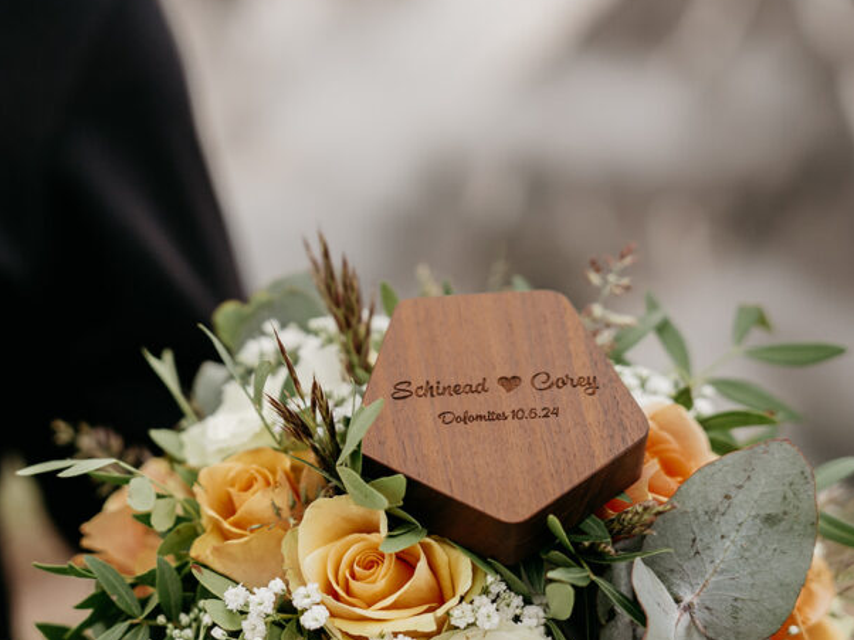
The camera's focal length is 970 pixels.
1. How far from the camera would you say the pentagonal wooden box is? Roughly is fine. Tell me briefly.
Seen from the camera, the pentagonal wooden box lies at a depth of 276 mm.
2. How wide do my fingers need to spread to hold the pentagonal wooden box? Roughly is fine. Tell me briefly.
The span of the pentagonal wooden box from edge to edge is 73 mm.
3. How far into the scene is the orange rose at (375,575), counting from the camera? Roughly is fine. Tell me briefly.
The distance between the lens and the orange rose at (375,575) is 269 mm.
